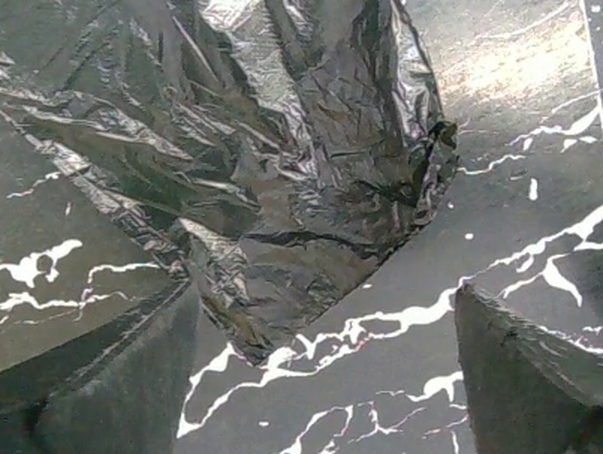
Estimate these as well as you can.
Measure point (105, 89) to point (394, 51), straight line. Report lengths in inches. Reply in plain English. It's about 3.4 inches.
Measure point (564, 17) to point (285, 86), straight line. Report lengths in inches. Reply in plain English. It's about 3.4 inches.
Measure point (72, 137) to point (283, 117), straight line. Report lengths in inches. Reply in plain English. It's about 2.6 inches.
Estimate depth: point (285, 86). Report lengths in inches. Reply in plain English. Depth: 6.9 inches.
